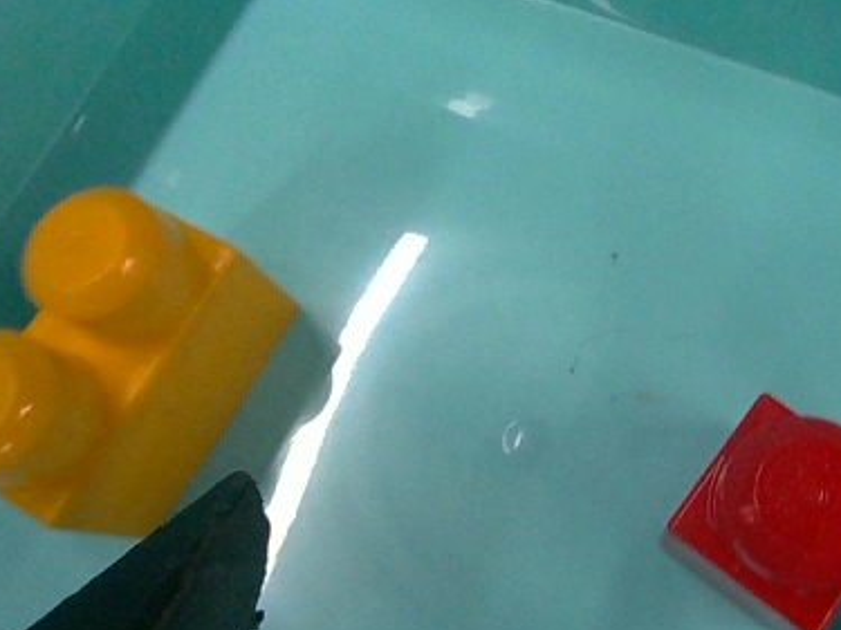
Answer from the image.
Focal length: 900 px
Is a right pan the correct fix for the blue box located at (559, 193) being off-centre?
Yes.

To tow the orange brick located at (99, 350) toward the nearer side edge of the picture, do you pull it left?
Yes.

